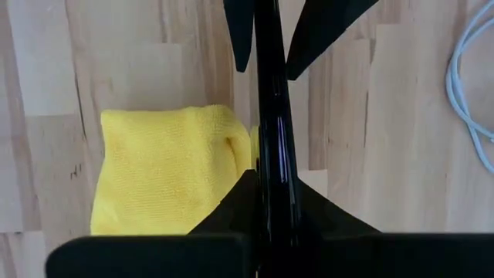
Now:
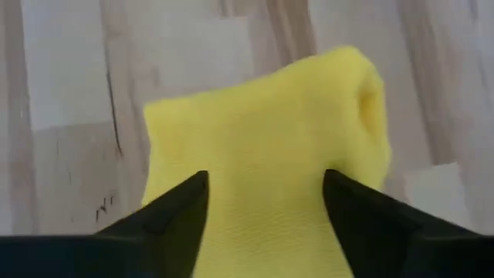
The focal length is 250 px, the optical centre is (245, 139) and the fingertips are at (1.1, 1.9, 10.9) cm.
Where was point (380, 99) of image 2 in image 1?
[238, 140]
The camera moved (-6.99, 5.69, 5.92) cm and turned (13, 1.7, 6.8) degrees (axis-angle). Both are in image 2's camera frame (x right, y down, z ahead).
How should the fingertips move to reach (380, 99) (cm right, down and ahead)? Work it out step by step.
Same point in image 1: (238, 140)
Lens distortion: small
With the camera's turn undone = (238, 140) rotated by (-13, -1.7, -6.8) degrees = (234, 199)
Shift in x = 234 − 380 = -146 px
Pixels from centre = 234 − 245 = -11 px
Depth = (focal length × move right − pixels from centre × move ahead) / shift = (250 × (-6.99) − (-11) × 5.92) / (-146) = (-1747.5 − (-65.12)) / (-146) = -1682.38 / (-146) = 11.5 cm
Right of the camera = (x − centre x) × depth / focal length = (380 − 245) × 11.5 / 250 = 6.2 cm
Down from the camera = (y − centre y) × depth / focal length = (99 − 139) × 11.5 / 250 = -1.8 cm
Offset = (right, down, depth) − fingertips = (6.2, -1.8, 11.5) − (1.1, 1.9, 10.9) = (5.1, -3.7, 0.6) cm
Between the fingers? no
